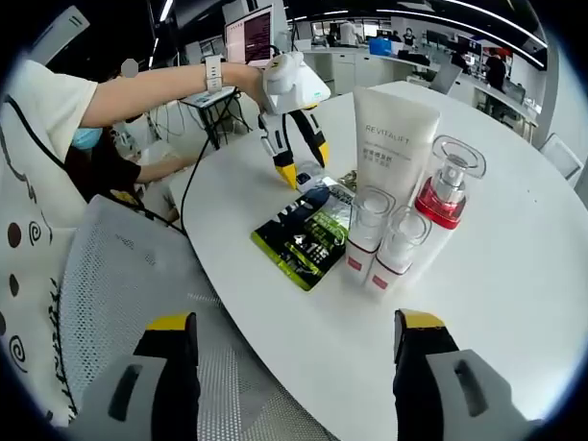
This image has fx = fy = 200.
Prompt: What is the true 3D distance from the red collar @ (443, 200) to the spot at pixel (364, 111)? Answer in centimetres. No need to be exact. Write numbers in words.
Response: Eight centimetres

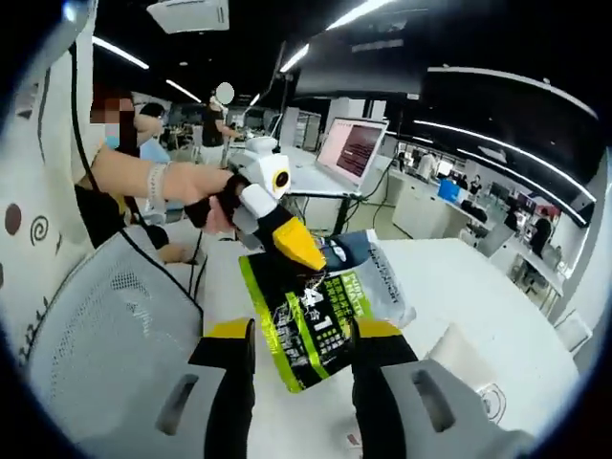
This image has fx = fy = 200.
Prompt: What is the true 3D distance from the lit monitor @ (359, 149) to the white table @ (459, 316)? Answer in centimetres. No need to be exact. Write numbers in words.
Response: Fifty-six centimetres

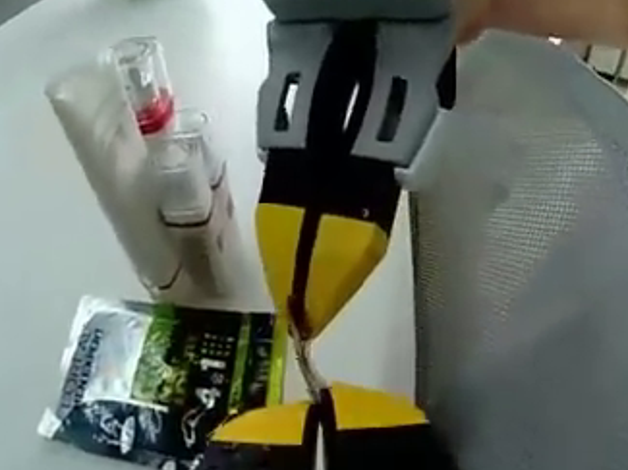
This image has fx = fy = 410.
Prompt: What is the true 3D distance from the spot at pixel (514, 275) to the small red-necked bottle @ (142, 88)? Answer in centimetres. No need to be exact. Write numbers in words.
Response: Twenty-seven centimetres

